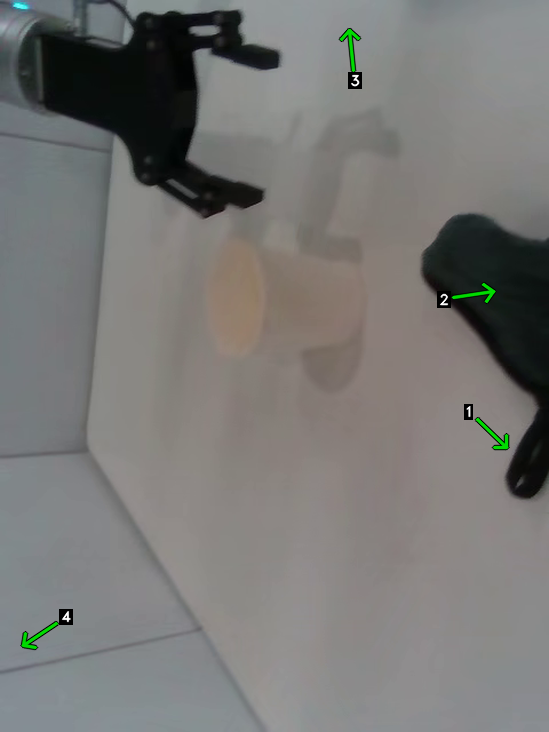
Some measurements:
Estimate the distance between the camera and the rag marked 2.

31.9 cm.

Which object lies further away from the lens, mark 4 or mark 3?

Mark 4.

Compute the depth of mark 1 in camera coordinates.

33.9 cm.

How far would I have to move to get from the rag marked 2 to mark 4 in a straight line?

45.8 cm.

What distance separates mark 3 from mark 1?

28.0 cm.

